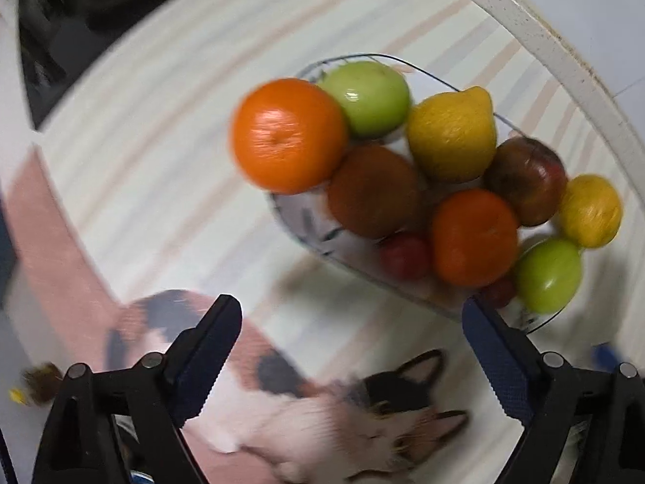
The span of the orange at [289, 132] from edge to edge is 0.059 metres.
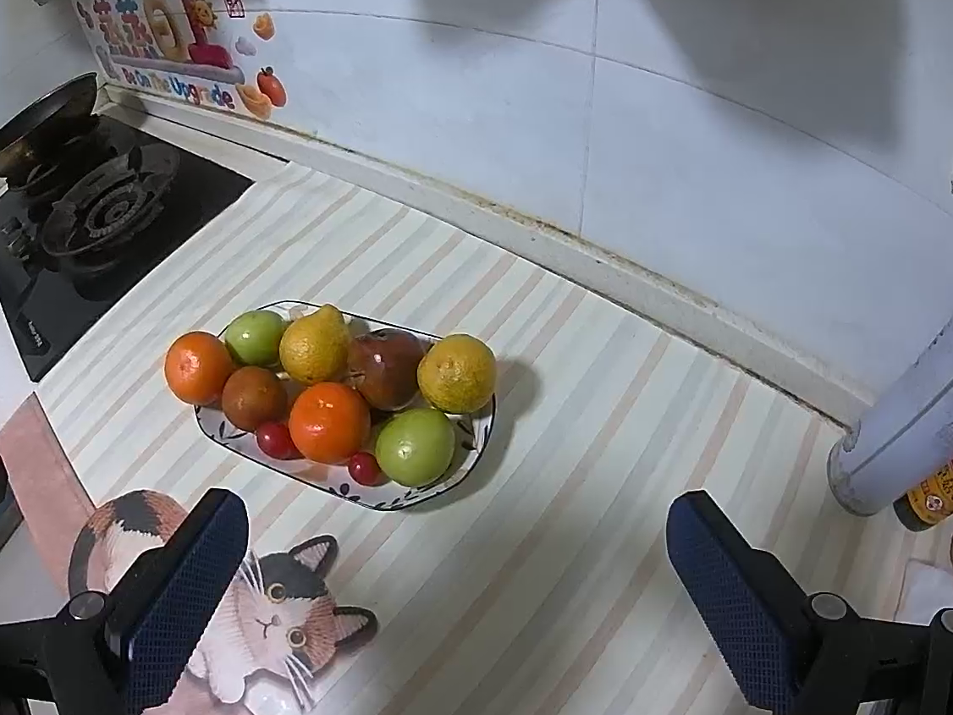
The span of the green apple at [414, 449] from edge to edge is 0.055 metres.
